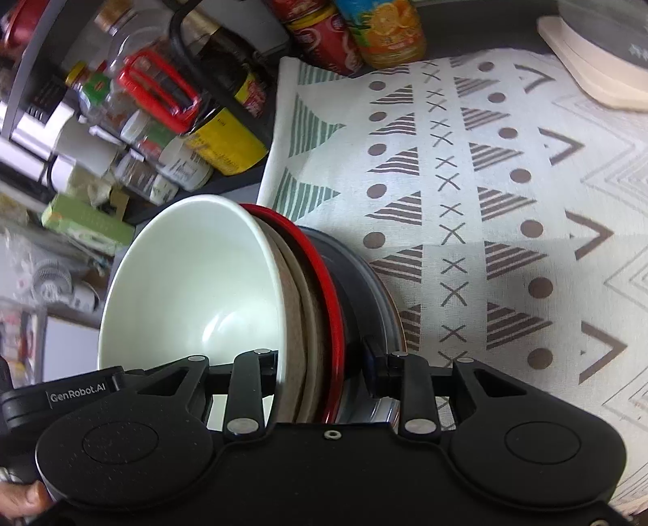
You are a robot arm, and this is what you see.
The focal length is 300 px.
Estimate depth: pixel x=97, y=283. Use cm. 107.5
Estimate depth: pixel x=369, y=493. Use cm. 4.0
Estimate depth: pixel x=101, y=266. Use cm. 108.5
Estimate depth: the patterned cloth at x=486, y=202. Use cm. 20.2
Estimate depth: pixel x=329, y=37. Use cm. 26.7
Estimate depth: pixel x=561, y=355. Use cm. 14.8
